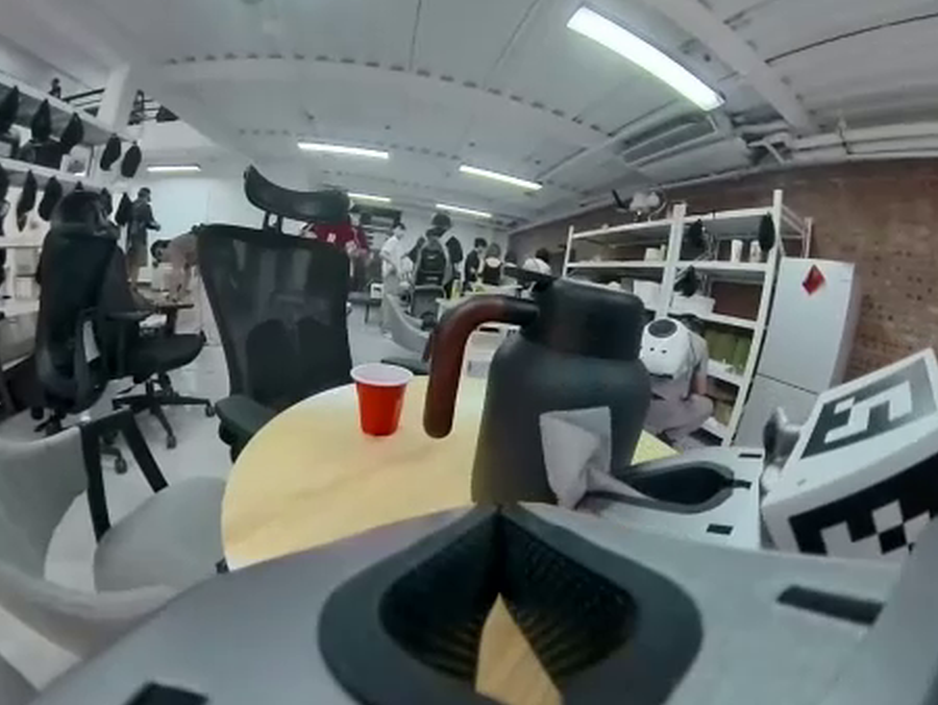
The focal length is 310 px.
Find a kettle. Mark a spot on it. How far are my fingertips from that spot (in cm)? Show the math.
Where the fingertips would meet: at (518, 493), depth ≈ 11.0 cm
Kettle: at (572, 357), depth ≈ 20.5 cm
Forward = object depth − fingertip depth = 20.5 − 11.0 = 9.5 cm
Right of the fingertips ≈ 4.2 cm
Down from the fingertips ≈ -4.7 cm
Total distance = √(forward² + right² + down²) = √(9.5² + 4.2² + (-4.7)²) = 11.4 cm
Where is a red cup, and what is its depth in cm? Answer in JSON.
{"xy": [382, 386], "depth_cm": 35.0}
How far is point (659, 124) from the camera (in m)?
2.593
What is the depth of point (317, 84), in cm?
252.2
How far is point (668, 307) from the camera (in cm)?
280.8
